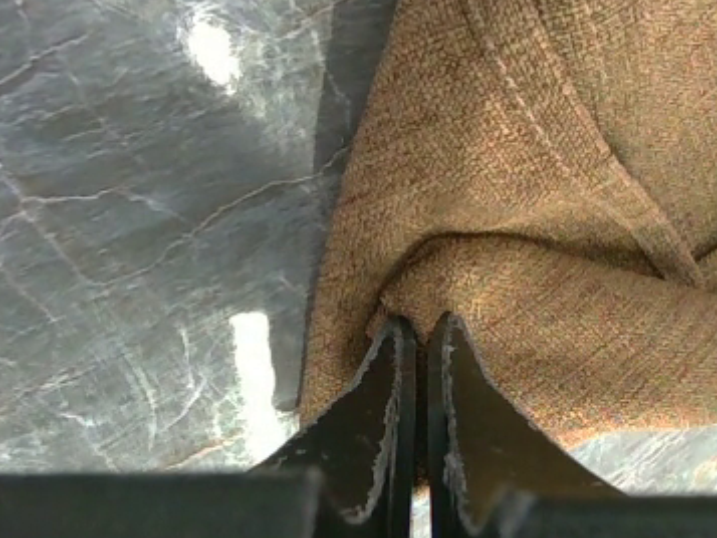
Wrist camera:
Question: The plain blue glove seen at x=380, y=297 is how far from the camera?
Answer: Can't see any plain blue glove

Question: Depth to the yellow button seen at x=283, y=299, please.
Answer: Yellow button not found

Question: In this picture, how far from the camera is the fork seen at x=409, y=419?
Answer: Not in frame

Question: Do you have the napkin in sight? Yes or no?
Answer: Yes

